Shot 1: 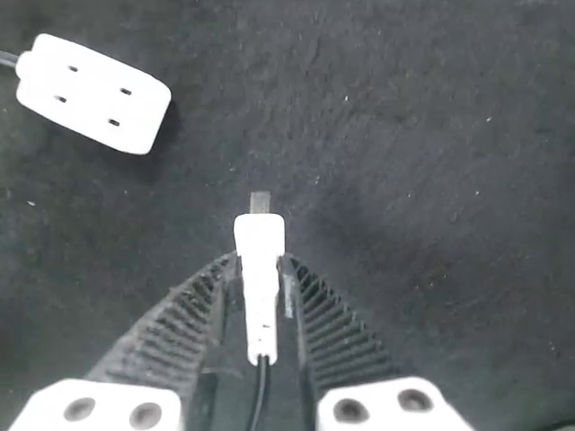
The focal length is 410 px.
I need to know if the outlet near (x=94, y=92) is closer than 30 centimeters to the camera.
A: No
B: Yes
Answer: B: Yes
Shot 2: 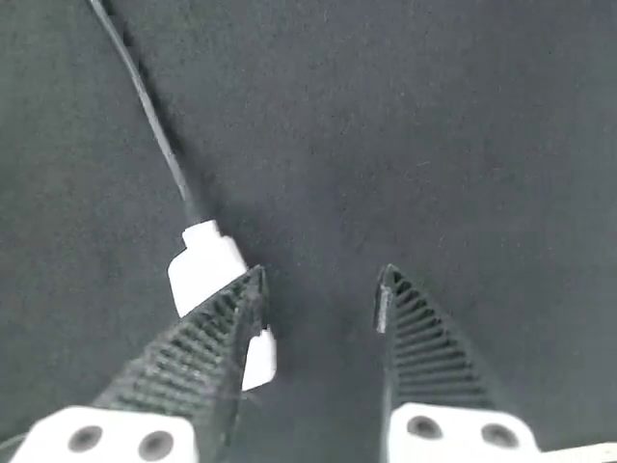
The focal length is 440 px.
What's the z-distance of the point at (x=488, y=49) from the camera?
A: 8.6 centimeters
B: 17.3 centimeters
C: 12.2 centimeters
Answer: B: 17.3 centimeters
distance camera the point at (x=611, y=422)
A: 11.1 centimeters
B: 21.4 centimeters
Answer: B: 21.4 centimeters
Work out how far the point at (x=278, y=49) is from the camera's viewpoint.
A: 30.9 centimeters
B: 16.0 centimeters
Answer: B: 16.0 centimeters
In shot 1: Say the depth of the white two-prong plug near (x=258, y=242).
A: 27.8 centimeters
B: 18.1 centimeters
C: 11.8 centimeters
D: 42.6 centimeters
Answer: C: 11.8 centimeters
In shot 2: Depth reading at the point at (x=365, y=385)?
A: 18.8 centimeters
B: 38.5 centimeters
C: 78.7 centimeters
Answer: A: 18.8 centimeters
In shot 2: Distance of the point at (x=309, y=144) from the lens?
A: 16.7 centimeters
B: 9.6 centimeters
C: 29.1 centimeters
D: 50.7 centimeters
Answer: A: 16.7 centimeters
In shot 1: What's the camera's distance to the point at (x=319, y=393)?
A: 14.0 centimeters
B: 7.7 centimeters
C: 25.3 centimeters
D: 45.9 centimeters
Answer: B: 7.7 centimeters
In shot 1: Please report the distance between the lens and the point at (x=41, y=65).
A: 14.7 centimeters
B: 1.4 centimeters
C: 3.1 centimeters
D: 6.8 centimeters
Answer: A: 14.7 centimeters
